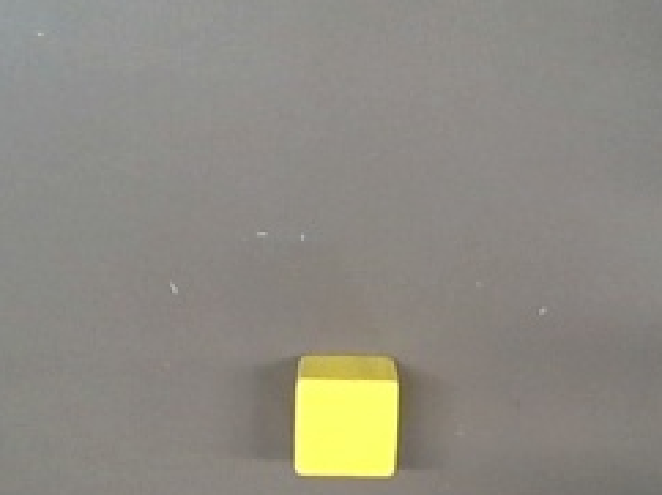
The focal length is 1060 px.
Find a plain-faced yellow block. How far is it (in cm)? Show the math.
Position in the image: (348, 395)
Edges: (296, 417), (398, 417)
Apparent span = 398 - 296 = 102 px
Physical span ≈ 4.9 cm
Depth = focal length × physical span / apparent span = 1060 × 4.9 / 102 = 50.9 cm
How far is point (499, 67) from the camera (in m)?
0.53
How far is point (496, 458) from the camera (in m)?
0.57
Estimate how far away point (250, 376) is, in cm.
56.4
